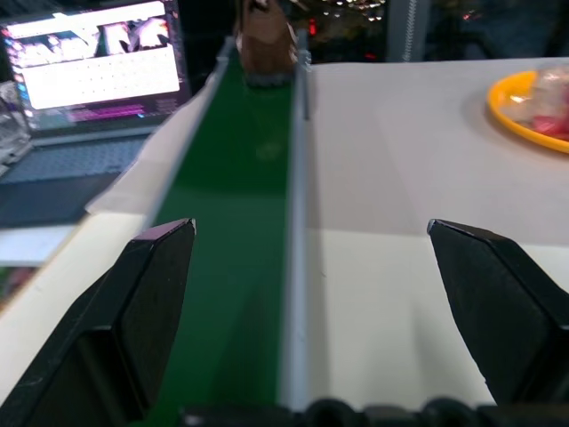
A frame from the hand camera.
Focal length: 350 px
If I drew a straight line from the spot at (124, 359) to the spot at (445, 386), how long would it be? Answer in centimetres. roughly 16.3 centimetres
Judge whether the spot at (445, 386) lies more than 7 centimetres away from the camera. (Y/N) Y
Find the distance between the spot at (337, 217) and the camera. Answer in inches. roughly 10.8 inches
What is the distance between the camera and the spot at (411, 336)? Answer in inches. roughly 7.6 inches
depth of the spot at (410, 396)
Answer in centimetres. roughly 16.8 centimetres
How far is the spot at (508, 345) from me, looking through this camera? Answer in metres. roughly 0.070 metres
